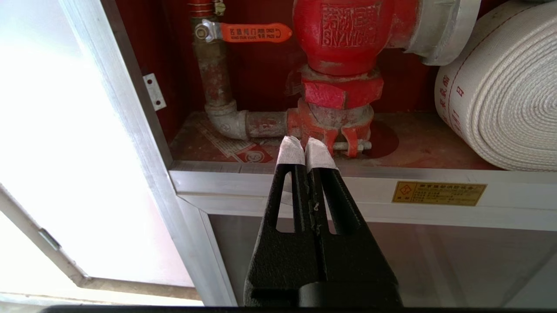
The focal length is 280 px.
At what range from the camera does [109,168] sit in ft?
2.20

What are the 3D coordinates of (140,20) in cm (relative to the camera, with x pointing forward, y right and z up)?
(31.3, -15.4, 15.2)

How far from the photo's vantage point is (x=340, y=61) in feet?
0.93

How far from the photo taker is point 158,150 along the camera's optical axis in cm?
32.1

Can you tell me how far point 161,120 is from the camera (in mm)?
373

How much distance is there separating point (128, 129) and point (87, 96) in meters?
0.34

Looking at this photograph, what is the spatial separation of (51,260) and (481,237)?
120.7 cm

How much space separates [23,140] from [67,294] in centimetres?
78.4

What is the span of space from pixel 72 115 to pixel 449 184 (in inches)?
26.92

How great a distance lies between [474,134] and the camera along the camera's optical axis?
300mm

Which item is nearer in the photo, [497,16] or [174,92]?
[497,16]

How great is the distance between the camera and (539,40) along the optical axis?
24.6cm

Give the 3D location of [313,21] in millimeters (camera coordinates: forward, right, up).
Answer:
(260, 31, 124)

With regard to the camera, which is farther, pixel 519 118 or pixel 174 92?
pixel 174 92

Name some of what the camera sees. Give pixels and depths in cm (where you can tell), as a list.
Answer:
- yellow label (439,193): 31.3 cm
- rolled white hose (505,95): 27.7 cm
- grey elbow pipe (226,119): 37.0 cm
- orange lever handle (254,32): 27.4 cm
- fire hydrant cabinet (266,177)

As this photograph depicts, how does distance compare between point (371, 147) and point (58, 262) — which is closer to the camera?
point (371, 147)

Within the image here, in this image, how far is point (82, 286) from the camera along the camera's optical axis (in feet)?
3.47

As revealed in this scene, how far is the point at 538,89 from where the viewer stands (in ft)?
0.88
